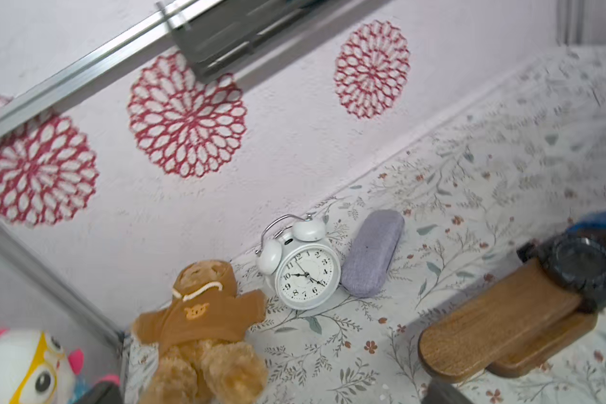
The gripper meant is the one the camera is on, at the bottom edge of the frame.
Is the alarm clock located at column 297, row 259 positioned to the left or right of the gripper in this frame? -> Right, as far as I can tell.
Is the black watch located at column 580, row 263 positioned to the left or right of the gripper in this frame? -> Right, as far as I can tell.
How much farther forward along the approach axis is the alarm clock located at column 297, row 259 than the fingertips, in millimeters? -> Still 315 millimeters.
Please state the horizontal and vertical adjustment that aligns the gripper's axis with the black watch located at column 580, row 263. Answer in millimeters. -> Shift 269 millimeters right and 77 millimeters down.
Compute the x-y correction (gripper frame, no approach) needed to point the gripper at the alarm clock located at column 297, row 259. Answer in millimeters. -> Move 24 millimeters right and 168 millimeters down.
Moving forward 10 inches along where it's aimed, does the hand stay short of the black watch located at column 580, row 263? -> no
